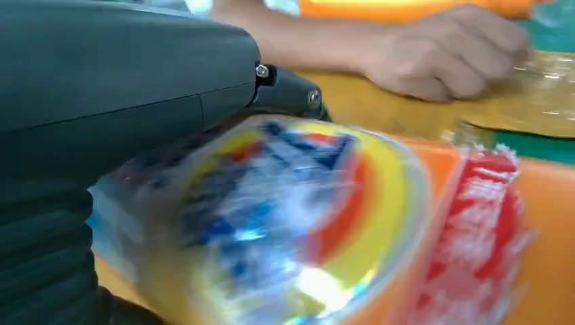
Estimate the true distance between pixel (x=468, y=84) and pixel (x=438, y=93).
Answer:
It comes to 2.0cm.
Depth estimate for pixel (x=474, y=43), please.
Answer:
20.1cm from the camera.
Tell me the distance from the viewpoint to pixel (x=438, y=93).
Answer:
21.4cm, roughly.
How far does pixel (x=507, y=28) sit from pixel (x=508, y=43)?
Answer:
I get 1.1cm.
From this vantage point, how far off is pixel (x=507, y=28)?
Answer:
Pixel (x=507, y=28) sits about 20.0cm away.
Tell me how far into the scene pixel (x=468, y=84) sits, measured from the camera.
Answer:
Maybe 20.5cm.
Range to pixel (x=508, y=43)?
Answer:
The camera is 19.9cm from pixel (x=508, y=43).
